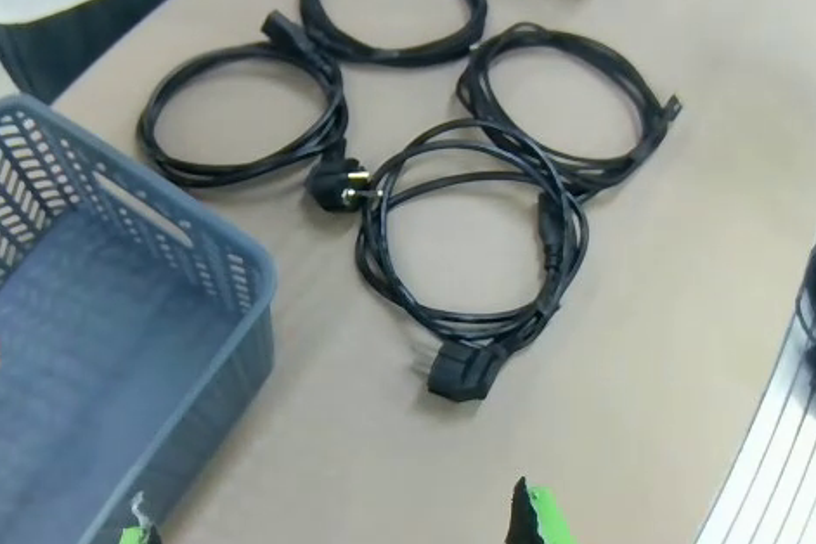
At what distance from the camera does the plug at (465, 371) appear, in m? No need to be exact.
About 0.37 m.
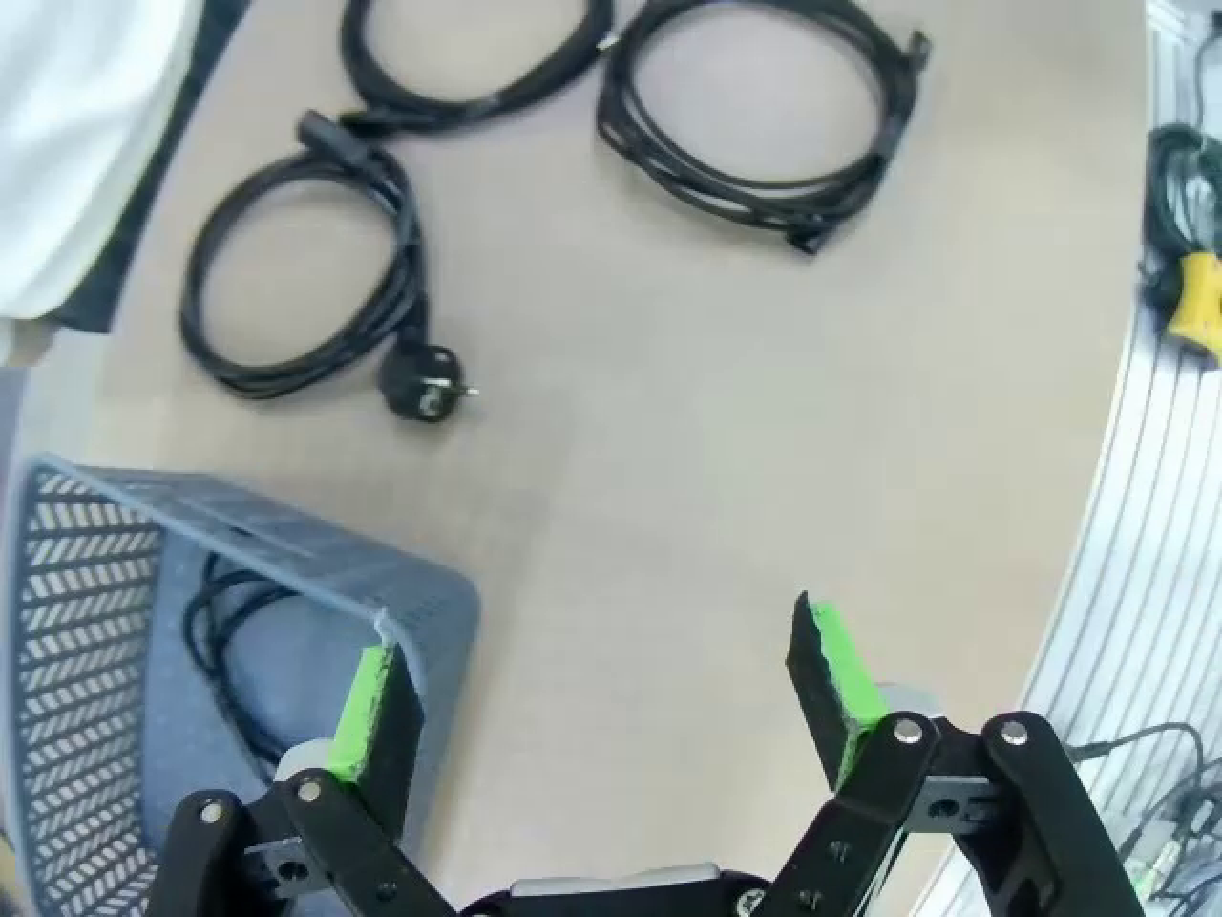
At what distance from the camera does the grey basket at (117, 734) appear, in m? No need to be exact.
About 0.33 m.
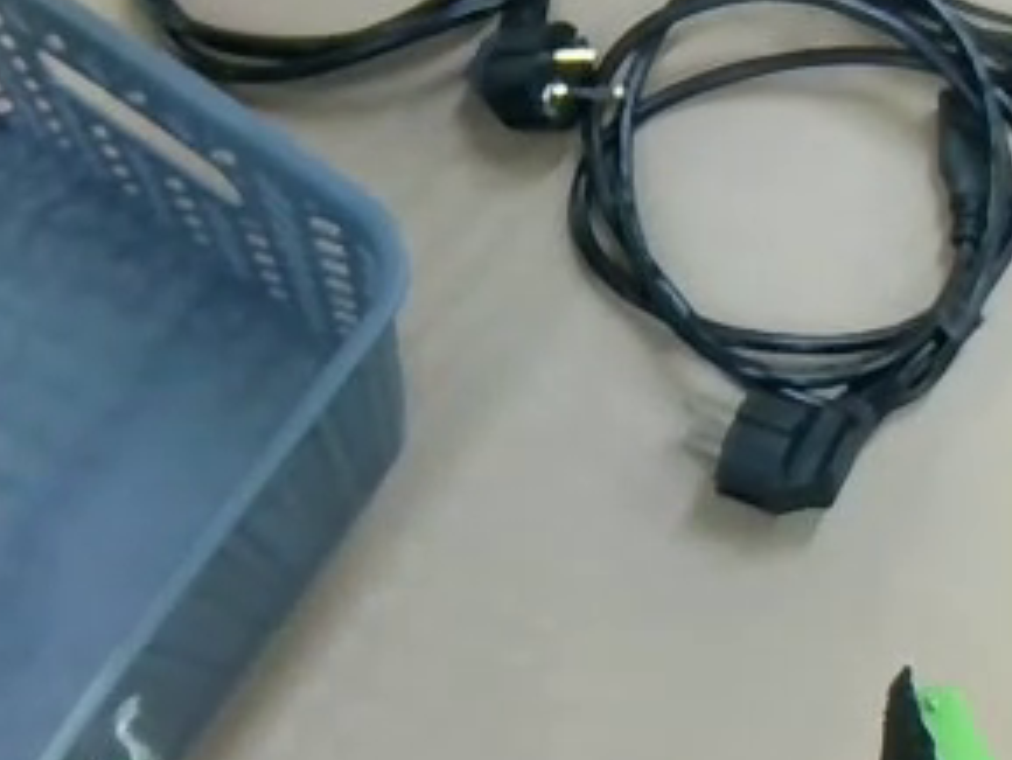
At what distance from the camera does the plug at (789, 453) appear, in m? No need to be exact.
About 0.37 m.
